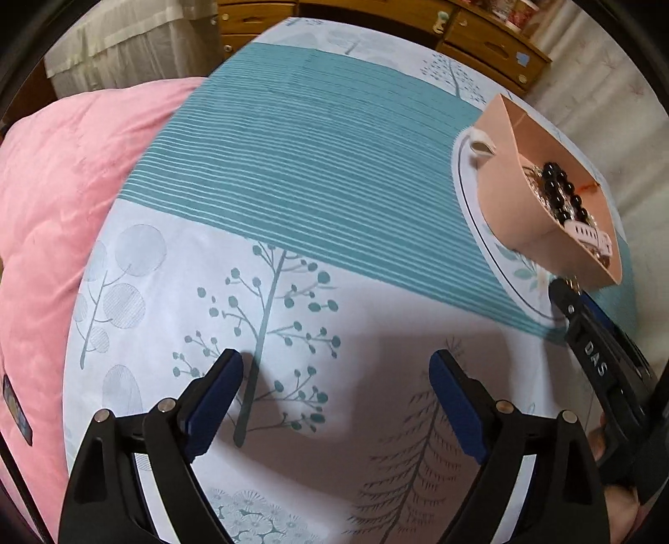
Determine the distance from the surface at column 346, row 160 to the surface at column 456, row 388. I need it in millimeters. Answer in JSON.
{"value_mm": 143}

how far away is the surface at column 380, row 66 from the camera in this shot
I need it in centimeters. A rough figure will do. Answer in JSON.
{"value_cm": 19}

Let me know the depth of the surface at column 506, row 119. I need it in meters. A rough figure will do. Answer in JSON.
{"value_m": 0.13}

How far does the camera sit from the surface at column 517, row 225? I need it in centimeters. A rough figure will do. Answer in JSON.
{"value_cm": 13}

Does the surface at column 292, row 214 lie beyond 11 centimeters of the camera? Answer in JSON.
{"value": true}

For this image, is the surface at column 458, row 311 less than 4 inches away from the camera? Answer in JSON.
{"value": false}

